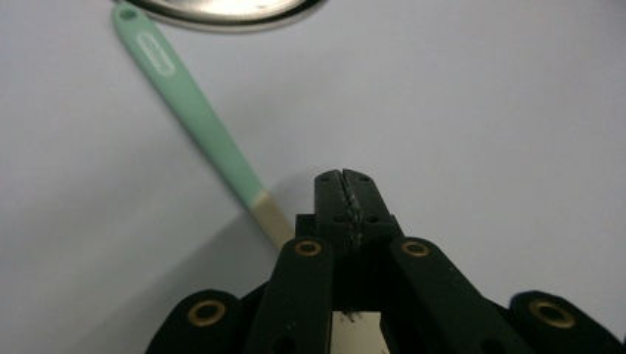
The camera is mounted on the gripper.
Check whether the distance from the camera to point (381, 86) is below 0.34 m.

Yes.

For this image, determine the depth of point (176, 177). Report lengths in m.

0.127 m, roughly.

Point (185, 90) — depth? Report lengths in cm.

Roughly 13.8 cm.

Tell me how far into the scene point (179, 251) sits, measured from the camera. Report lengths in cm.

About 12.0 cm from the camera.

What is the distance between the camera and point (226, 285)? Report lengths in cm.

I'd say 12.3 cm.

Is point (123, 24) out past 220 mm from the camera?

No.

